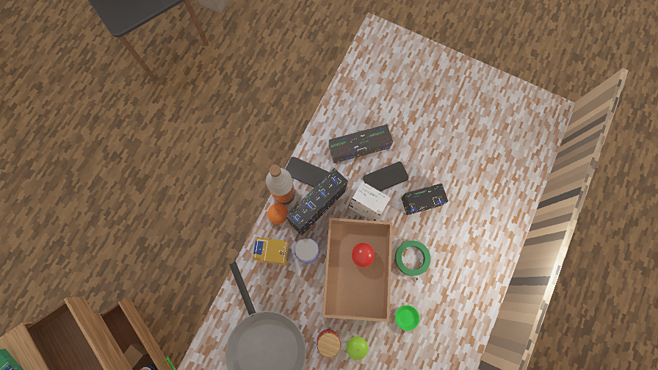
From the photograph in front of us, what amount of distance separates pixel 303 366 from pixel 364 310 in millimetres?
250

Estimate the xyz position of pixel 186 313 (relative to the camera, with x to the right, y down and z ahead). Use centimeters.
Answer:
(-74.9, 68.0, 219.7)

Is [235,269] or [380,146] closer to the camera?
[235,269]

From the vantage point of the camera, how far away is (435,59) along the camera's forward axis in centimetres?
153.3

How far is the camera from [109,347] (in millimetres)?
1620

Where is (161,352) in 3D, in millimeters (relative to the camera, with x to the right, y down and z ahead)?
(-857, 857, 2128)

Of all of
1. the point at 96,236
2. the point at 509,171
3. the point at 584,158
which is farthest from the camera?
the point at 96,236

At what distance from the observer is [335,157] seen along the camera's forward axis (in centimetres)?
136.5

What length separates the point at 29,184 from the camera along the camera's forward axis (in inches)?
92.03

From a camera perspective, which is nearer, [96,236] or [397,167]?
[397,167]

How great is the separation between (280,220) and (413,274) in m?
0.456

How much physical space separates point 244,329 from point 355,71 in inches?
37.74

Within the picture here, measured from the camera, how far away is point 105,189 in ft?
7.685

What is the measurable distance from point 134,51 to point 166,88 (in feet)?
0.990

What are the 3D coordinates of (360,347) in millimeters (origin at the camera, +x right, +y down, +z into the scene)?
(93, 482, 1236)

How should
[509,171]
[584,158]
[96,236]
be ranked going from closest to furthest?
[584,158] < [509,171] < [96,236]

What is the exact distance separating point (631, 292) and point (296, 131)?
2.067 metres

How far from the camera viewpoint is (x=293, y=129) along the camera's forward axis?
8.046 ft

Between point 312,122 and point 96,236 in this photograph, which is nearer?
point 312,122

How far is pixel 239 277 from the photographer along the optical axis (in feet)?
4.165

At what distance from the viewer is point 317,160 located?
1.431m

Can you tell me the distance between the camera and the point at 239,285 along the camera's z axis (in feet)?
4.159

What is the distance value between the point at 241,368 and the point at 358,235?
543 millimetres
